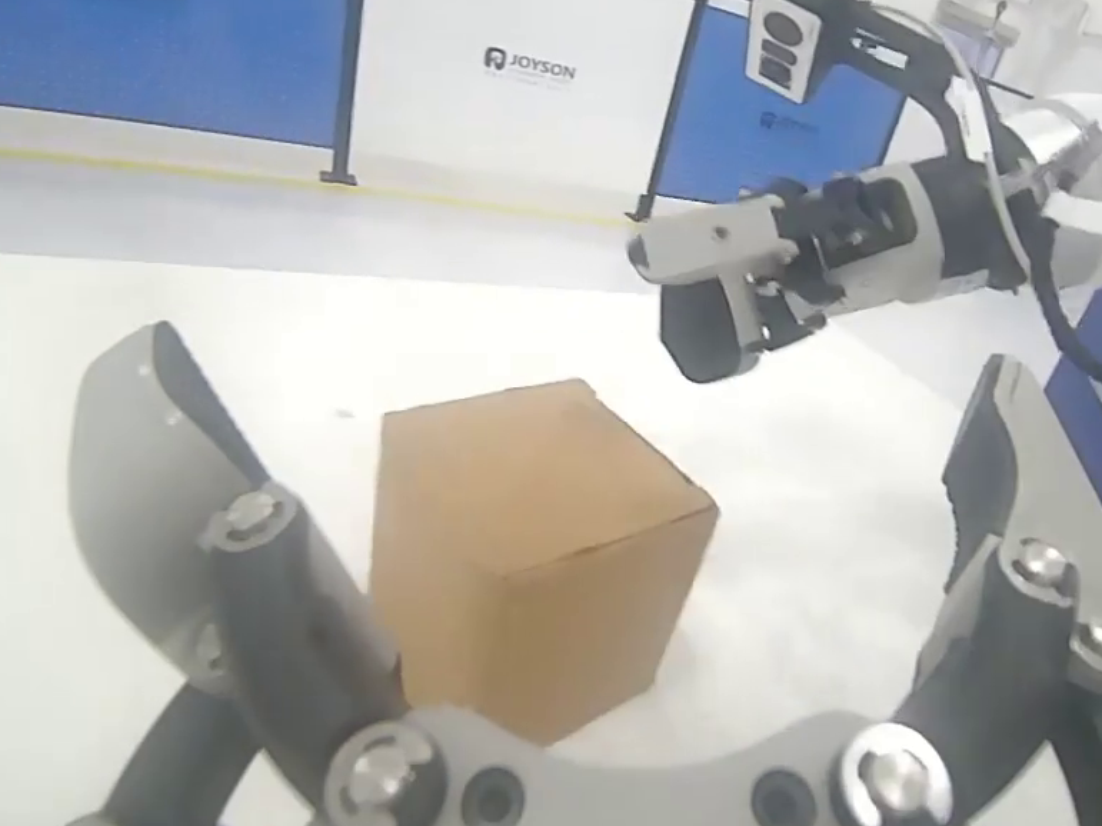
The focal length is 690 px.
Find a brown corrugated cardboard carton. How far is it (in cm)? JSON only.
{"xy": [539, 548], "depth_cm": 18.2}
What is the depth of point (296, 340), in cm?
39.8
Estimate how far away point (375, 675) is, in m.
0.068
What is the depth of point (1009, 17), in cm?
591.1
